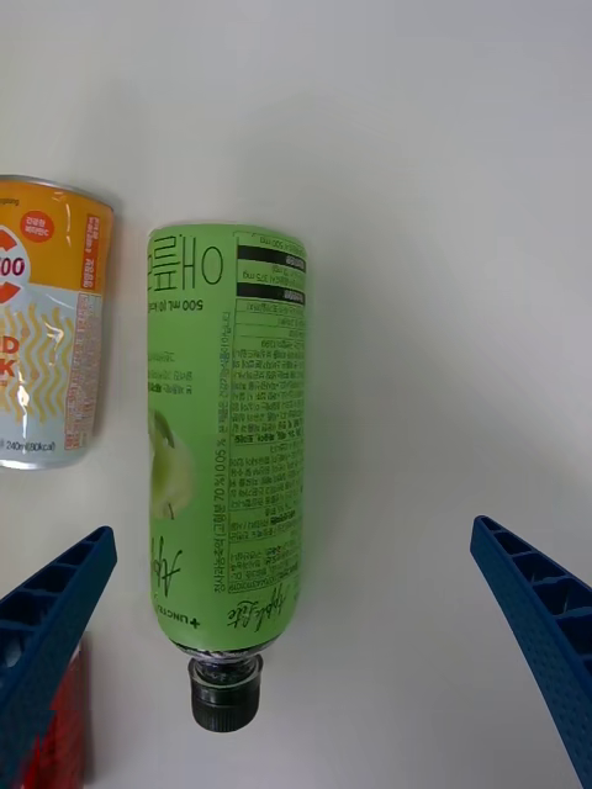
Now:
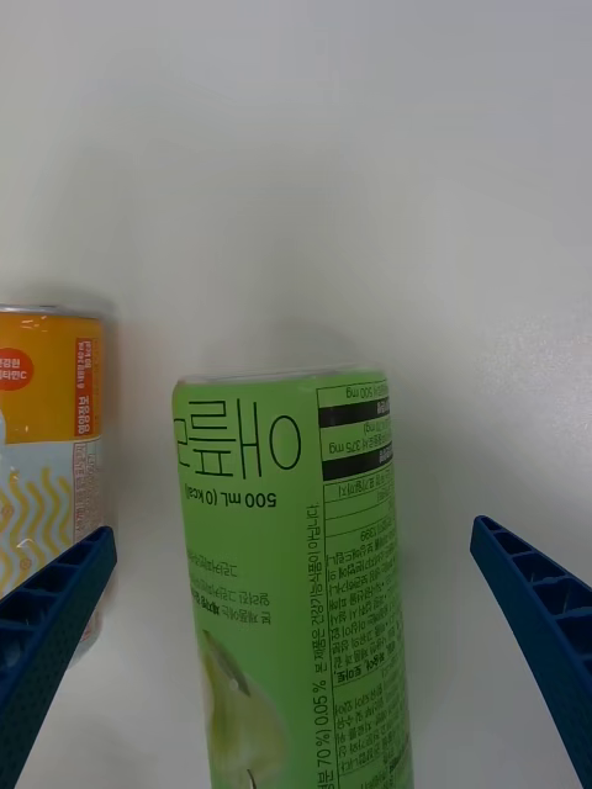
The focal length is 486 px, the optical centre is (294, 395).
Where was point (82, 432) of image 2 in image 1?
[86, 286]
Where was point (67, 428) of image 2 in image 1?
[75, 280]
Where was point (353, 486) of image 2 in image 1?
[259, 305]
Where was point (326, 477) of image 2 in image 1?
[238, 294]
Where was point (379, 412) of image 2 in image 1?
[288, 262]
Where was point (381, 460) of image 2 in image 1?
[286, 297]
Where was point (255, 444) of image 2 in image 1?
[192, 265]
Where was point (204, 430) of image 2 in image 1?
[161, 259]
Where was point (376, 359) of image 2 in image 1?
[311, 250]
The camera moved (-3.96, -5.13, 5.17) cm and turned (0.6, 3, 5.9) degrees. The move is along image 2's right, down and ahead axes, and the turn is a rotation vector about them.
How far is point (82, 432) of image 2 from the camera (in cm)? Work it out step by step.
In image 1: (86, 286)
Lens distortion: small
With the camera's turn undone = (86, 286) rotated by (-0.6, -3, -5.9) degrees = (45, 312)
Shift in y = 312 − 432 = -120 px
Pixels from centre = 312 − 395 = -83 px
Depth = (focal length × move down − pixels from centre × move ahead) / shift = (486 × (-5.13) − (-83) × 5.17) / (-120) = (-2493.18 − (-429.11)) / (-120) = -2064.07 / (-120) = 17.2 cm
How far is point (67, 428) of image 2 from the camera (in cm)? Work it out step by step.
In image 1: (75, 280)
Lens distortion: small
With the camera's turn undone = (75, 280) rotated by (-0.6, -3, -5.9) degrees = (33, 307)
Shift in y = 307 − 428 = -121 px
Pixels from centre = 307 − 395 = -88 px
Depth = (focal length × move down − pixels from centre × move ahead) / shift = (486 × (-5.13) − (-88) × 5.17) / (-121) = (-2493.18 − (-454.96)) / (-121) = -2038.22 / (-121) = 16.8 cm
